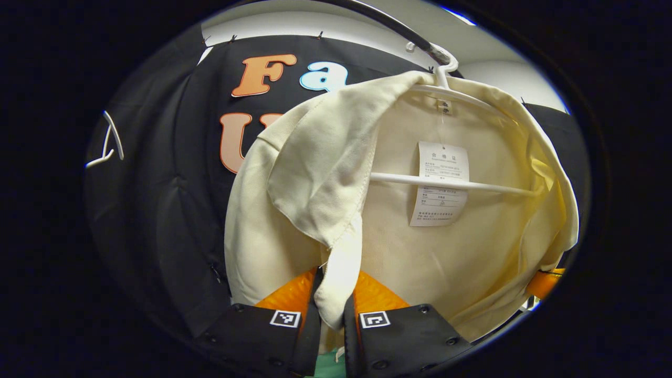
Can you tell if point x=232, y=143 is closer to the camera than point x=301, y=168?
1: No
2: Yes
1

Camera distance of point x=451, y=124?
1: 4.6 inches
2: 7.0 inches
1

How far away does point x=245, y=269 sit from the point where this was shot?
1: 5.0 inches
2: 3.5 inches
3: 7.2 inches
1

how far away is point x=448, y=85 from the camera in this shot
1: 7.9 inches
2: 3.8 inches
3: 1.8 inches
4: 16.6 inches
2

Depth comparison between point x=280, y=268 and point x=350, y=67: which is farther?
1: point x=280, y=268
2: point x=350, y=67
2

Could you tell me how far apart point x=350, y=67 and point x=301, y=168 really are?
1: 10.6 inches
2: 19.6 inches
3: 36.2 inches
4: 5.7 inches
3

